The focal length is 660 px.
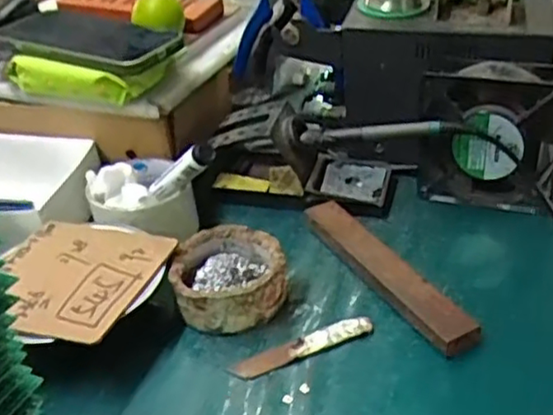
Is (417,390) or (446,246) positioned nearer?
(417,390)

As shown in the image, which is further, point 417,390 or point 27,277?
point 27,277

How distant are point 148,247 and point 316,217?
14.5cm

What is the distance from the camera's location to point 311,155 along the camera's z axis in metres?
0.603

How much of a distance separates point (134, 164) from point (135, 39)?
0.107 m

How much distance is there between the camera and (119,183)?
56.2 centimetres

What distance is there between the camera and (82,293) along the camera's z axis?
46.1 centimetres

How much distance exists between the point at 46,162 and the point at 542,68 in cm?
45.8

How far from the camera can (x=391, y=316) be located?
1.533ft

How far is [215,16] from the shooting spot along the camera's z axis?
731 mm

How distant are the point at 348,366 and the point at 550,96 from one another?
0.879 feet

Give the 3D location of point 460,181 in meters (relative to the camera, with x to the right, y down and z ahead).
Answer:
(0.169, -0.024, 0.591)

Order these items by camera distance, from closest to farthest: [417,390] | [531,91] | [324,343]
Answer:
1. [417,390]
2. [324,343]
3. [531,91]

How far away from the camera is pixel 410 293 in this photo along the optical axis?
18.32 inches

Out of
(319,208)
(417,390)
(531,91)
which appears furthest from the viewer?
(319,208)

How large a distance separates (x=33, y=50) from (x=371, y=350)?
0.378 metres

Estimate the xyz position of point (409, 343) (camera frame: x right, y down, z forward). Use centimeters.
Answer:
(9.2, 9.5, 44.3)

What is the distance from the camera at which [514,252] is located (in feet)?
1.784

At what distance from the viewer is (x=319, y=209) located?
0.579 metres

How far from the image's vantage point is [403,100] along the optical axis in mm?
586

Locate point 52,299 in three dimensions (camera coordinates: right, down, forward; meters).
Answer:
(-0.148, 0.063, 0.461)

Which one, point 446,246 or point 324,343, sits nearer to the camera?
point 324,343

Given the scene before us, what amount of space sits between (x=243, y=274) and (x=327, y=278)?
0.068 metres
